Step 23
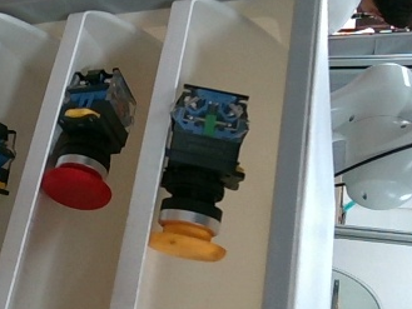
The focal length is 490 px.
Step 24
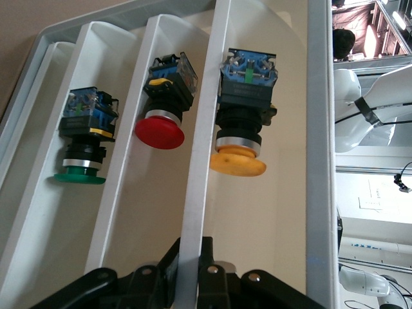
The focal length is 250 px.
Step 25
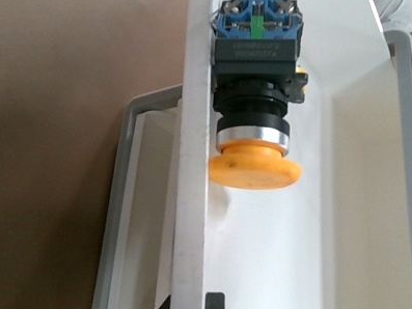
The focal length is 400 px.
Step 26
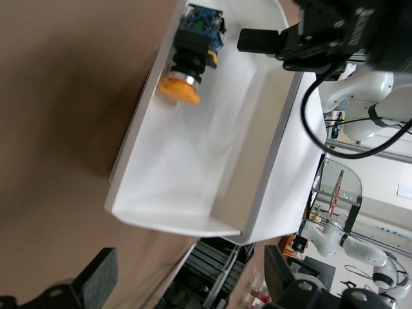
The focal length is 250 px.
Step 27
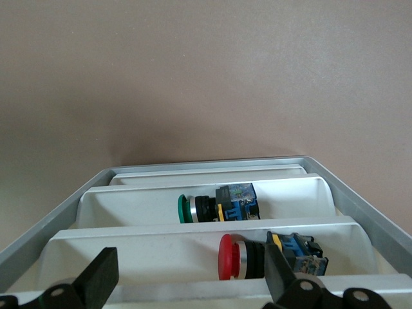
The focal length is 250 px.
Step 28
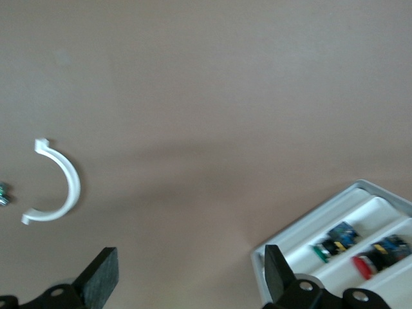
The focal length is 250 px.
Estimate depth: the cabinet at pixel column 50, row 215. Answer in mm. Around 542 mm
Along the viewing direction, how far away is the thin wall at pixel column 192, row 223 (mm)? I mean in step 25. Around 138 mm
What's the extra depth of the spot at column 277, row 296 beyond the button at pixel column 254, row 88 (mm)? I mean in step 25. Around 72 mm
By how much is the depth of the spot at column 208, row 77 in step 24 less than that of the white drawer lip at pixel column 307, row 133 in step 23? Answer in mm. 42 mm
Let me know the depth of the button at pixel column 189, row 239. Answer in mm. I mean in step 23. Around 217 mm
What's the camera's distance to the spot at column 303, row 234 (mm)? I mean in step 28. Around 507 mm
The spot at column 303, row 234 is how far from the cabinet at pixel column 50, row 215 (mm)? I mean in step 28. Around 542 mm
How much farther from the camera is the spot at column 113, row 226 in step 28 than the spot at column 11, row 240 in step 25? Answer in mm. 241 mm
